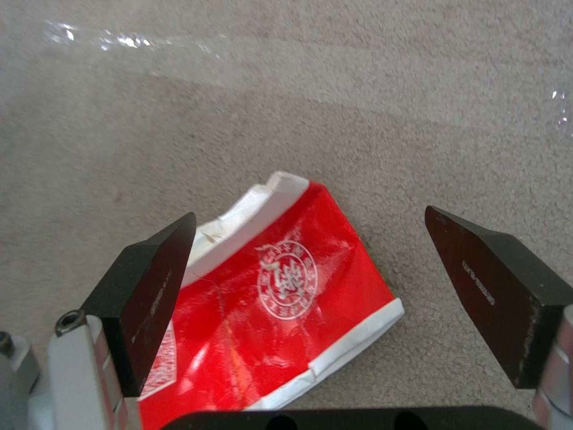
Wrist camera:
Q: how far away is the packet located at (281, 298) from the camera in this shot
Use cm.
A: 17.6 cm.
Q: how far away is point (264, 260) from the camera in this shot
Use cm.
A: 18.2 cm.
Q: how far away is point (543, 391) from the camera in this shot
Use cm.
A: 7.6 cm.
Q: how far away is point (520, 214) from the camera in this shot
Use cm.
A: 18.0 cm.
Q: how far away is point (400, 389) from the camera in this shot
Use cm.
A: 16.5 cm.
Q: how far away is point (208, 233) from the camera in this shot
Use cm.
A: 15.5 cm.
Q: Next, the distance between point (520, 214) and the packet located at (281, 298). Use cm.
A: 15.4 cm.
